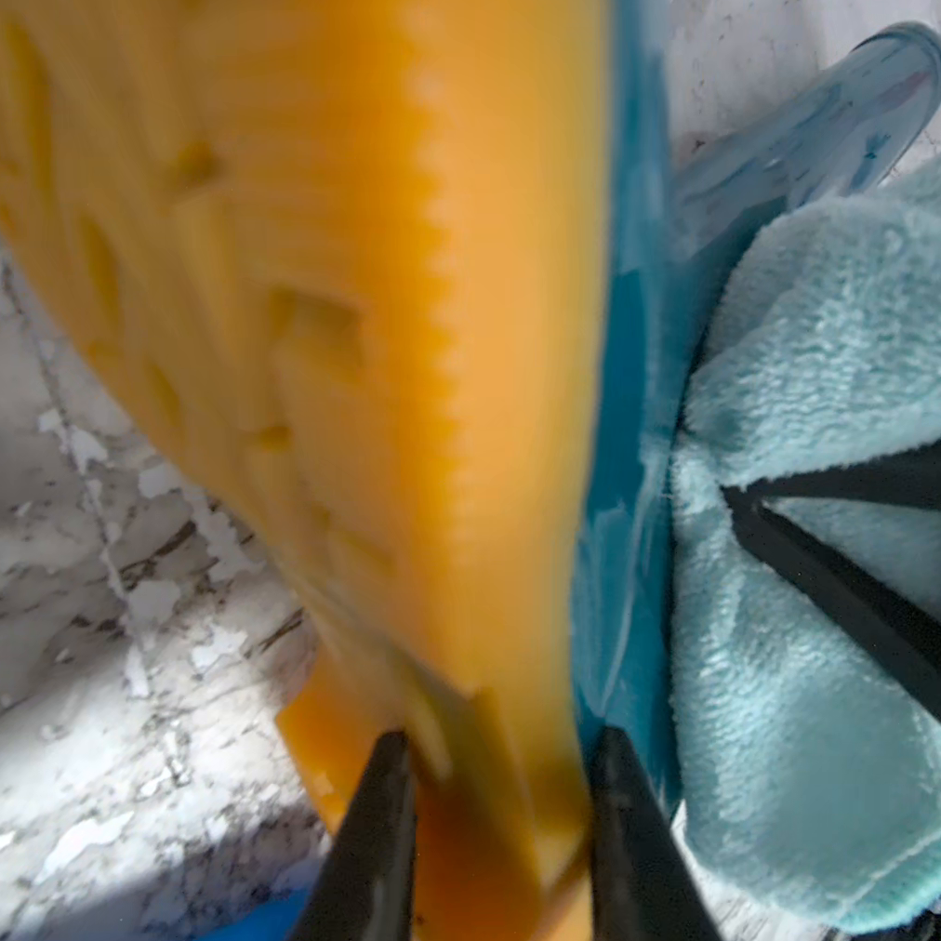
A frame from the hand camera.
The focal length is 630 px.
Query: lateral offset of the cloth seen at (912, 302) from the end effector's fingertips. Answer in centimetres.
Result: 7.4 cm to the right.
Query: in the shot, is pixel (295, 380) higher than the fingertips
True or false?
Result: True.
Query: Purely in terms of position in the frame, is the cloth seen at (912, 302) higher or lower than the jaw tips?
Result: In the frame, the cloth seen at (912, 302) appears higher than the jaw tips.
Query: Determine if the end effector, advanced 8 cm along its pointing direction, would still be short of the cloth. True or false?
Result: False.
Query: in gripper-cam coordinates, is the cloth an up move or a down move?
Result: Camera frame says up.
